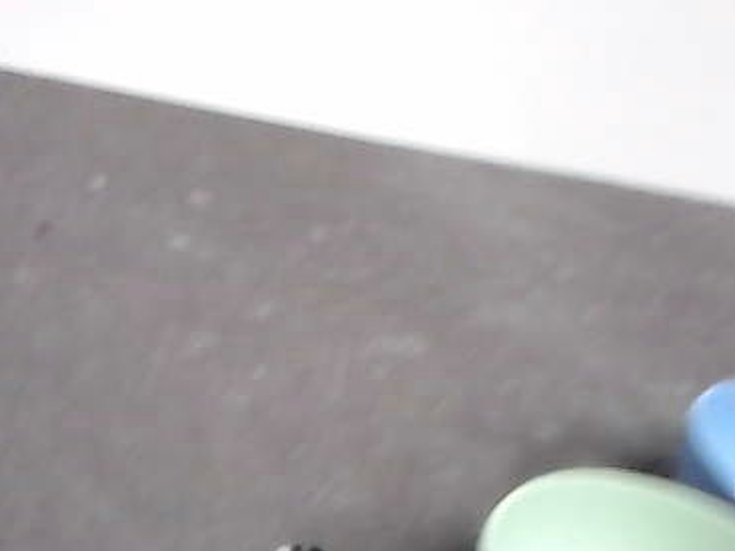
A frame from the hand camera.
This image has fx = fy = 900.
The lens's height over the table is 23.3 cm.
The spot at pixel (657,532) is 4.3 cm above the table.
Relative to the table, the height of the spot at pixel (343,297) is 0.0 cm.
